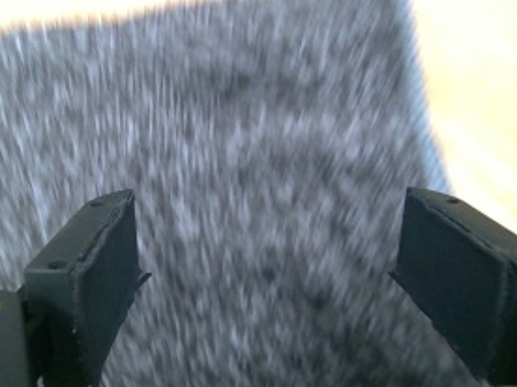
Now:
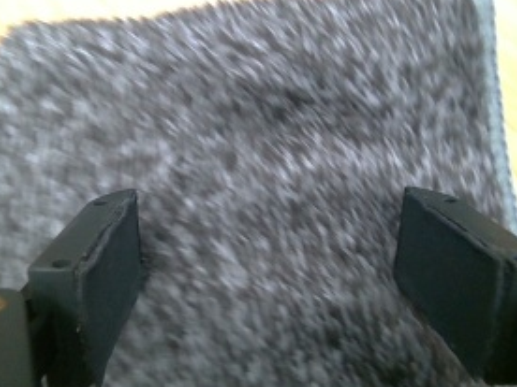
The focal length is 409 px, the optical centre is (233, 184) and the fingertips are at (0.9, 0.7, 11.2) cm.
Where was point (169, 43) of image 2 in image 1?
[134, 38]
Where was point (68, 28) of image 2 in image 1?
[48, 27]
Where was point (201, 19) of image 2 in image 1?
[161, 16]
